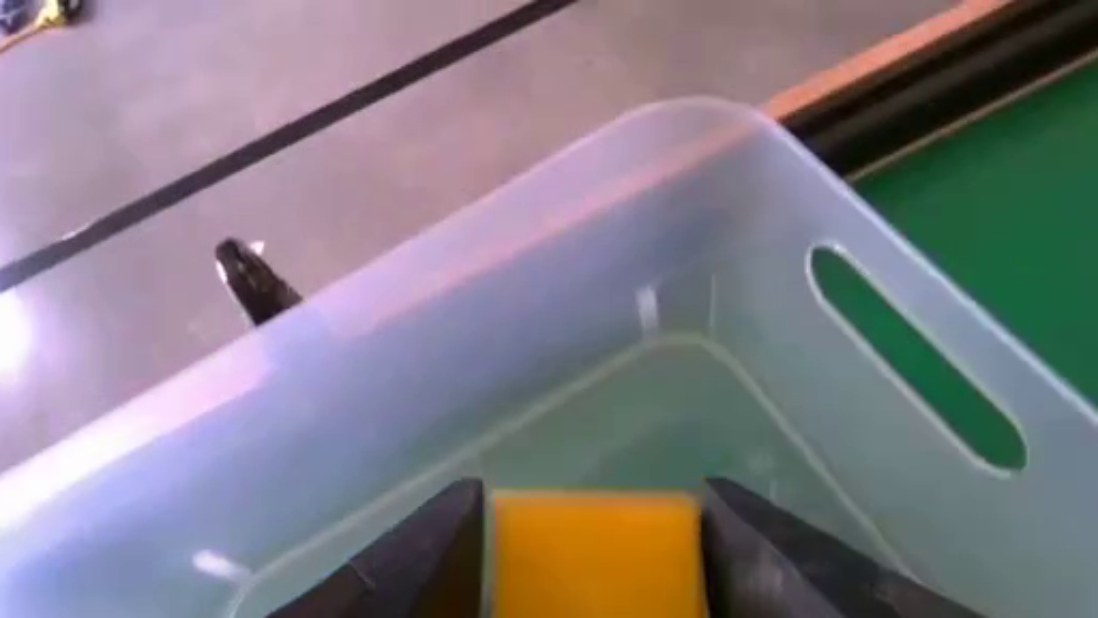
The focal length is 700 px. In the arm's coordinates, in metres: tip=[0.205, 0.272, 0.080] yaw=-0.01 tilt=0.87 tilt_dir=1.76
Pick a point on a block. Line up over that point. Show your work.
Block: at (590, 595)
Spot straight below the gripper: (598, 513)
Offset right in the image ≈ 0.000 m
Offset up in the image ≈ -0.015 m
Image right, in the arm's axes = (cos(yaw), sin(yaw)) = (cos(-0.01), sin(-0.01)) = (1.000, -0.010)
Image up, in the arm's axes = (-sin(yaw), cos(yaw)) = (0.010, 1.000)
Move = offset right * image right + offset up * image up = 0.000 * (1.000, -0.010) + (-0.015) * (0.010, 1.000) = (0.000, -0.015) m
Goal = tip + move = (0.205, 0.272) + (0.000, -0.015) = (0.205, 0.257) m
Distance to move = sqrt(0.000^2 + (-0.015)^2) = 0.015 m
Lined up already (within 0.02 m)? 0.015 < 0.02, so yes
